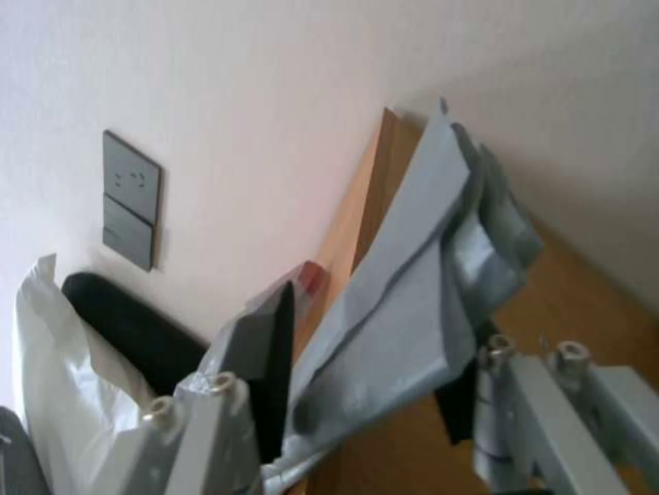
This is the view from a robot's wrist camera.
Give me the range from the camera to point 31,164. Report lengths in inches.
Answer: 21.4 inches.
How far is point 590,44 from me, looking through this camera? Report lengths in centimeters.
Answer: 29.7 centimeters.
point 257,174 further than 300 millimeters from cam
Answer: Yes.
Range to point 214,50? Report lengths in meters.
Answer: 0.383 meters.
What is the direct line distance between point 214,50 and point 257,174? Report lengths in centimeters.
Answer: 12.2 centimeters.
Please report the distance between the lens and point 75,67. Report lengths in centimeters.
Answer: 43.8 centimeters.
